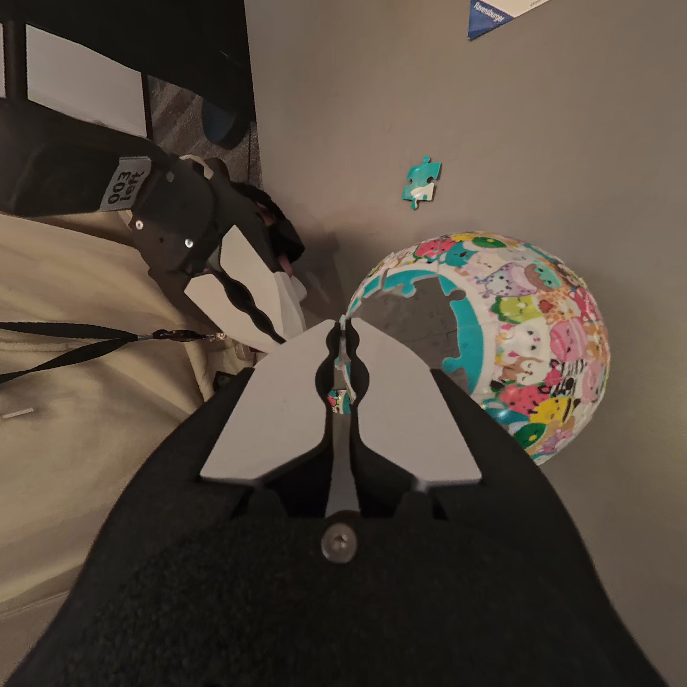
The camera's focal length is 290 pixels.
Where along the depth axis is the spot at pixel x=493, y=490, counting from the camera?
=> Approx. 2.4 inches.
Which is farther away in this picture, the spot at pixel x=189, y=453 or the spot at pixel x=193, y=122?
=> The spot at pixel x=193, y=122.
Tell me the distance between the camera and the spot at pixel x=324, y=433.
=> Approx. 2.9 inches.
the depth at the spot at pixel x=524, y=15?
=> Approx. 7.4 inches.
I'd like the distance from the camera to the spot at pixel x=411, y=214.
=> Approx. 9.7 inches.
How far from the camera would you say the spot at pixel x=277, y=83 is?
=> Approx. 13.2 inches.
